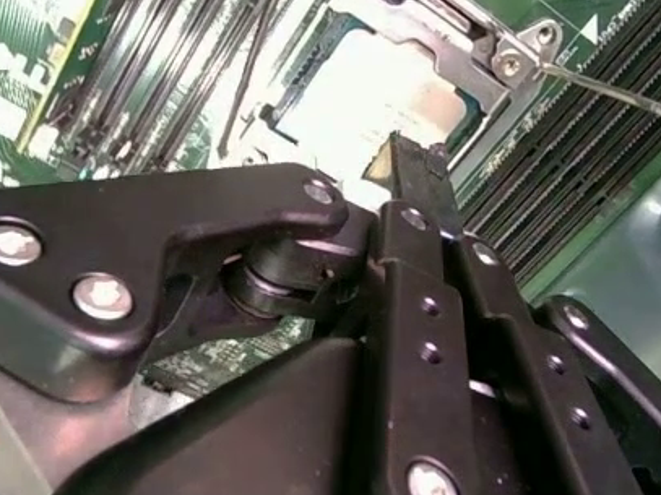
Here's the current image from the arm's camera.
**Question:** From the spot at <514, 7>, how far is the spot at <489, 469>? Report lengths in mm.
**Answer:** 141 mm

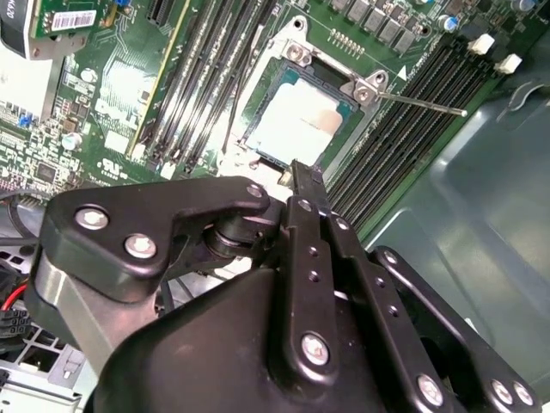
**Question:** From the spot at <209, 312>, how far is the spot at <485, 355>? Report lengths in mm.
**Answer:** 77 mm

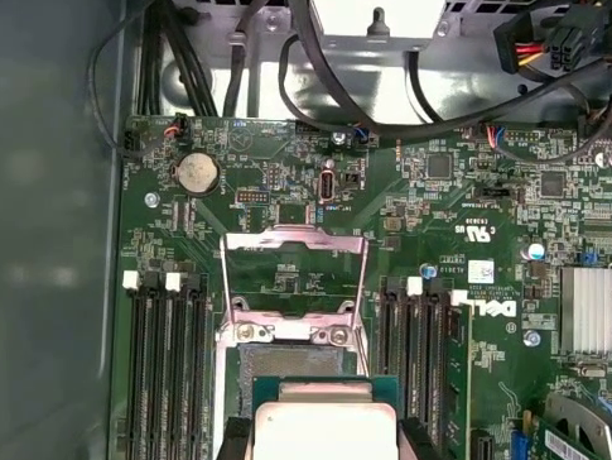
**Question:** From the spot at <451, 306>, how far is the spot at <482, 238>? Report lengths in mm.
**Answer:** 40 mm

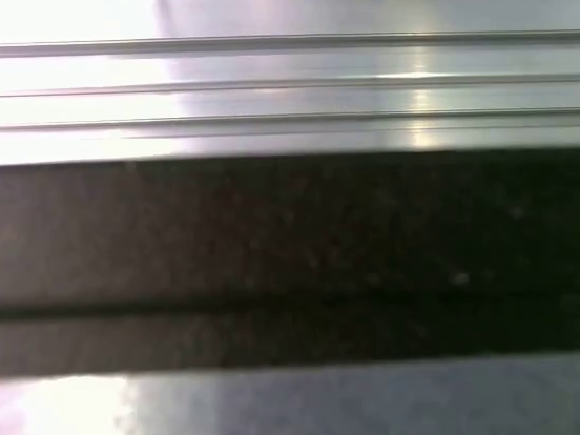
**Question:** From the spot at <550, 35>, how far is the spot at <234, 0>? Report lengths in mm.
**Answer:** 157 mm

